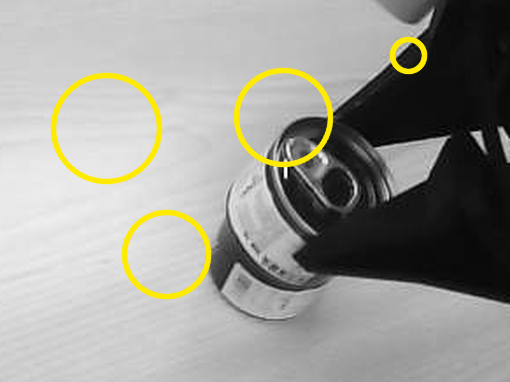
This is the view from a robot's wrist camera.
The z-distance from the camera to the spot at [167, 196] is 14.4 inches.
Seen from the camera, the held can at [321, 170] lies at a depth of 11.8 inches.
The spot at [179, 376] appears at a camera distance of 12.4 inches.
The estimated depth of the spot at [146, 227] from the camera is 13.9 inches.
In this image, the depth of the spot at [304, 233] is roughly 11.5 inches.
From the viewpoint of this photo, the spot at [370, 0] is 19.8 inches away.
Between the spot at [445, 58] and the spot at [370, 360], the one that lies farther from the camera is the spot at [370, 360].
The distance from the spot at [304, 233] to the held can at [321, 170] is 1.0 inches.
